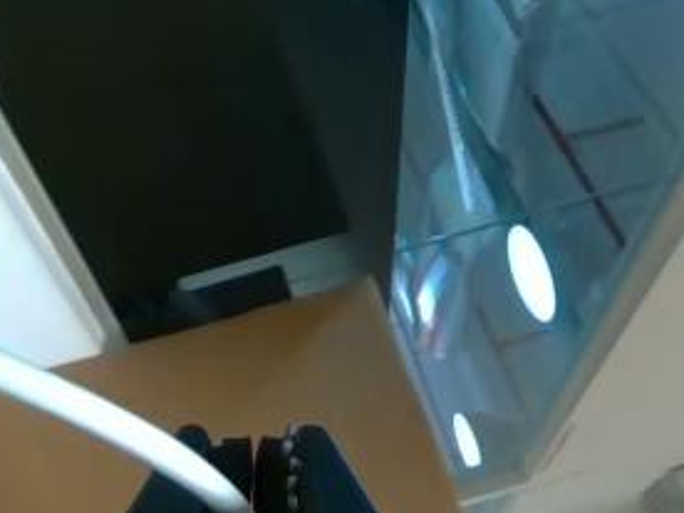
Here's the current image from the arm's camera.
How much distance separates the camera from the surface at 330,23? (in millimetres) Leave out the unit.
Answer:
818
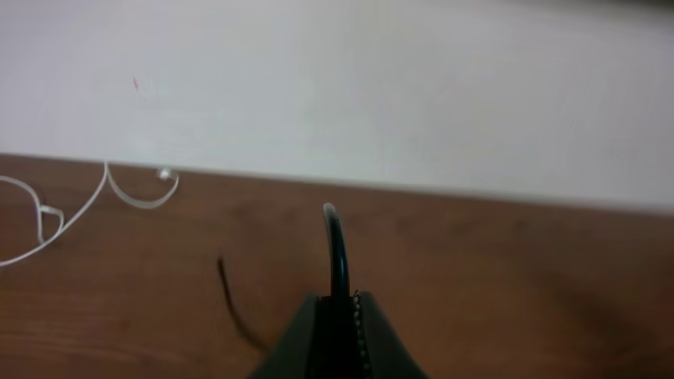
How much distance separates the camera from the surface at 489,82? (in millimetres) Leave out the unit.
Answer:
550
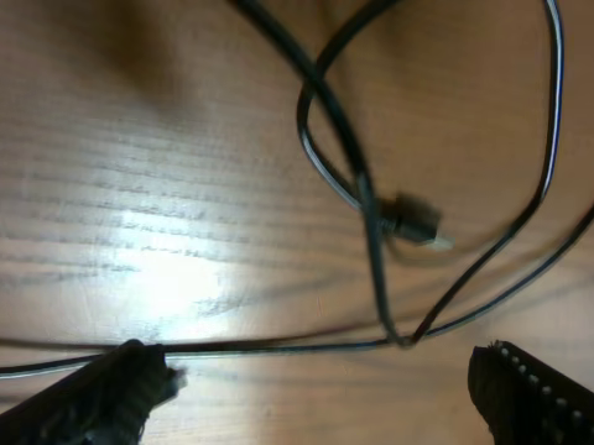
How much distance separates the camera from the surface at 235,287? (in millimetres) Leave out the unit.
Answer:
186
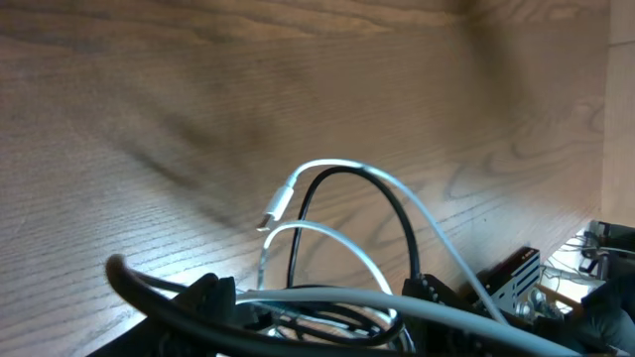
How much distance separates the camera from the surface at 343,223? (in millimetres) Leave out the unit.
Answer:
341
